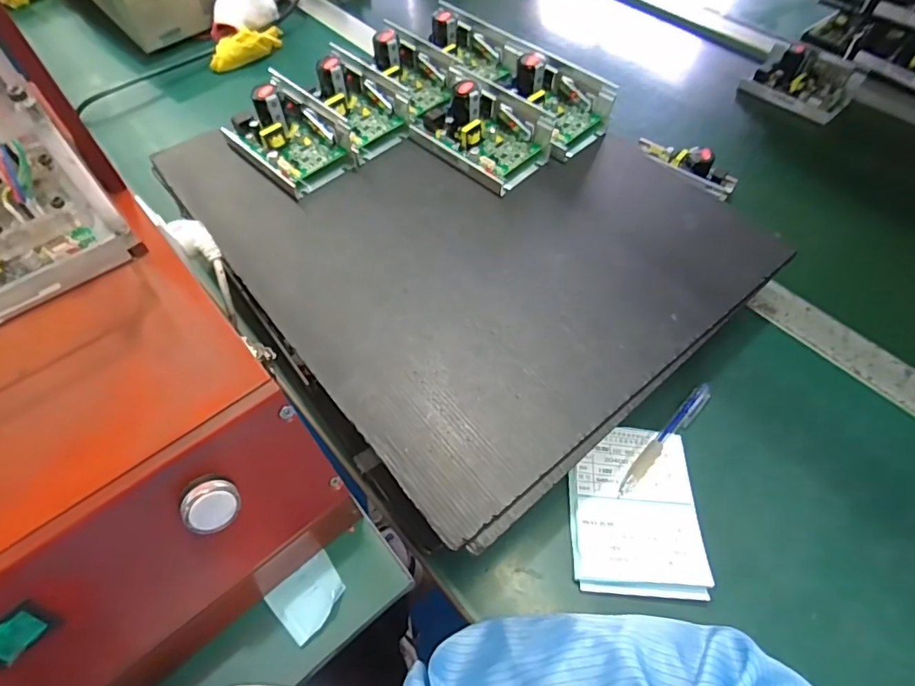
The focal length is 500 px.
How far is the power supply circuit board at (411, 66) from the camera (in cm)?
54.4
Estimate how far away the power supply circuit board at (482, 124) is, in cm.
50.6
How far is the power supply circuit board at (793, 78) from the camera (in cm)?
69.8
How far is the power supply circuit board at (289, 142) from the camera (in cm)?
50.0
